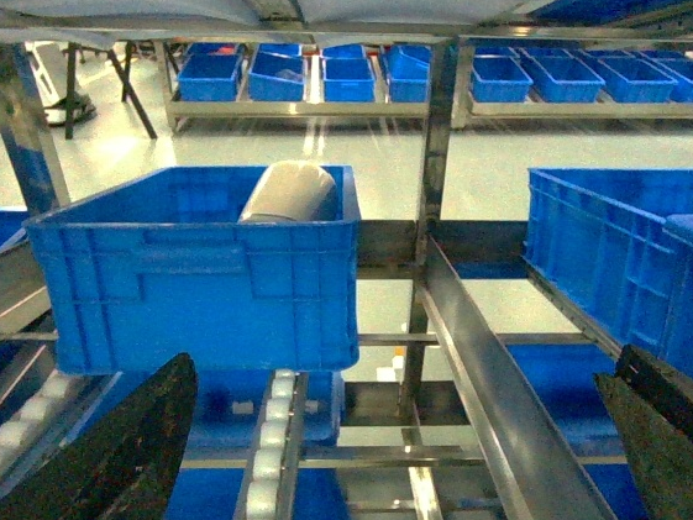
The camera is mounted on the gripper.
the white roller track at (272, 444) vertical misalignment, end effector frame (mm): 294 down
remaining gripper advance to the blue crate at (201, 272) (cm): 32.9
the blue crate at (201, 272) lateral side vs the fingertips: left
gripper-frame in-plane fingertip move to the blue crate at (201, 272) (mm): 158 left, then 181 down
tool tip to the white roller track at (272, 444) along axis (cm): 22.3
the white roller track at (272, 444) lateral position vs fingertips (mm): 87 left
